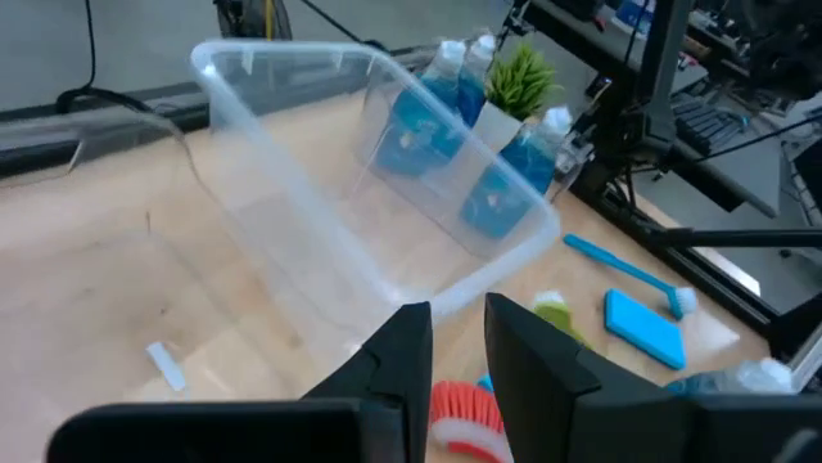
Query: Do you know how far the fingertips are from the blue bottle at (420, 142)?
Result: 35.1 centimetres
